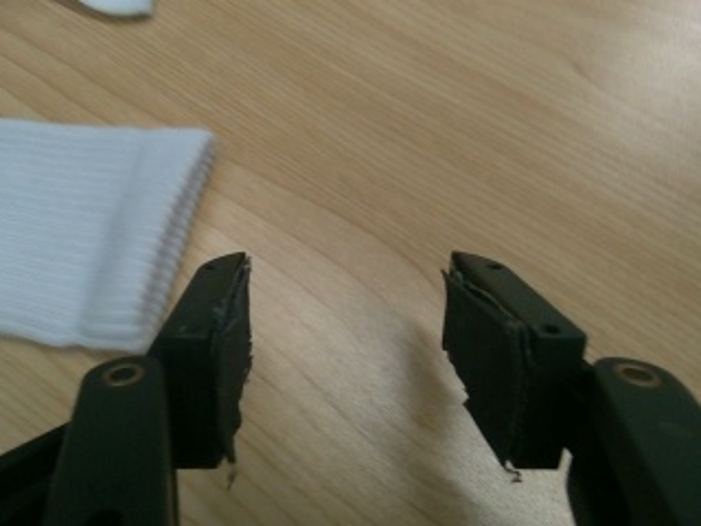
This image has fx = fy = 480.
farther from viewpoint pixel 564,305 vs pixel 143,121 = pixel 143,121
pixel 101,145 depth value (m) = 0.143
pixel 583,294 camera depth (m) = 0.137
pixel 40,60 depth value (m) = 0.167
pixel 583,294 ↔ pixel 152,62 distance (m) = 0.163
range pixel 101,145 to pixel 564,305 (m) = 0.145
